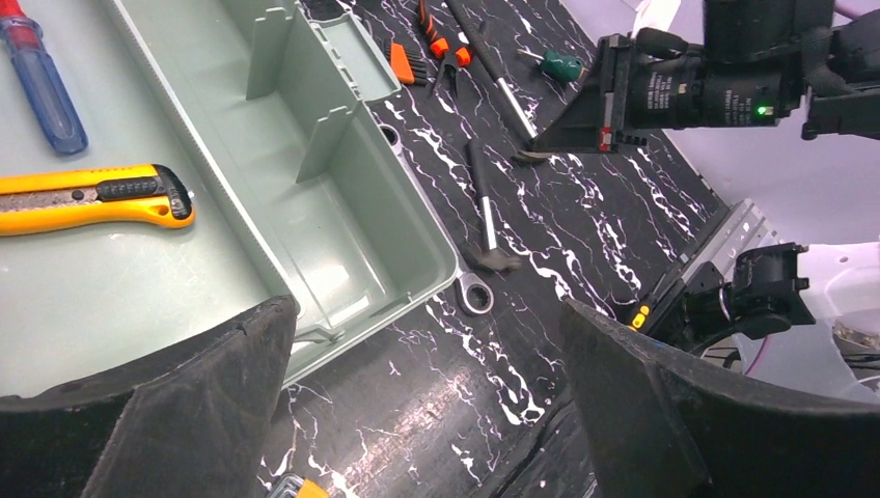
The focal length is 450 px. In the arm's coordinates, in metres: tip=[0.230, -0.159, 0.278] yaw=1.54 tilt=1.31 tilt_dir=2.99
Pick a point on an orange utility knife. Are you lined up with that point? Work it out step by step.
Orange utility knife: pixel (53, 201)
Where the gripper would land if lowered vertically: (298, 390)
Error right in the picture ≈ -0.153 m
Error up in the picture ≈ 0.070 m
Picture right, in the arm's axes = (cos(yaw), sin(yaw)) = (cos(1.54), sin(1.54)) = (0.031, 1.000)
Picture up, in the arm's axes = (-sin(yaw), cos(yaw)) = (-1.000, 0.031)
Move = error right × picture right + error up × picture up = -0.153 × (0.031, 1.000) + 0.070 × (-1.000, 0.031) = (-0.075, -0.151) m
New position = tip + move = (0.230, -0.159) + (-0.075, -0.151) = (0.155, -0.310) m
Length of the move = √((-0.075)² + (-0.151)²) = 0.169 m
Lined up (within 0.02 m)? 0.169 ≥ 0.02, so no
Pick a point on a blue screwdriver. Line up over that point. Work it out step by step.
Blue screwdriver: pixel (59, 109)
Where the gripper would land if lowered vertically: (298, 390)
Error right in the picture ≈ -0.165 m
Error up in the picture ≈ 0.125 m
Picture right, in the arm's axes = (cos(yaw), sin(yaw)) = (cos(1.54), sin(1.54)) = (0.031, 1.000)
Picture up, in the arm's axes = (-sin(yaw), cos(yaw)) = (-1.000, 0.031)
Move = error right × picture right + error up × picture up = -0.165 × (0.031, 1.000) + 0.125 × (-1.000, 0.031) = (-0.130, -0.161) m
New position = tip + move = (0.230, -0.159) + (-0.130, -0.161) = (0.100, -0.320) m
Length of the move = √((-0.130)² + (-0.161)²) = 0.207 m
Lined up before the move (within 0.02 m)? 0.207 ≥ 0.02, so no
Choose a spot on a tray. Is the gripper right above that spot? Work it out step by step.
Tray: pixel (218, 93)
Where the gripper would land if lowered vertically: (298, 390)
Error right in the picture ≈ -0.109 m
Error up in the picture ≈ 0.270 m
Picture right, in the arm's axes = (cos(yaw), sin(yaw)) = (cos(1.54), sin(1.54)) = (0.031, 1.000)
Picture up, in the arm's axes = (-sin(yaw), cos(yaw)) = (-1.000, 0.031)
Move = error right × picture right + error up × picture up = -0.109 × (0.031, 1.000) + 0.270 × (-1.000, 0.031) = (-0.273, -0.101) m
New position = tip + move = (0.230, -0.159) + (-0.273, -0.101) = (-0.043, -0.260) m
Length of the move = √((-0.273)² + (-0.101)²) = 0.291 m
Lined up (within 0.02 m)? 0.291 ≥ 0.02, so no
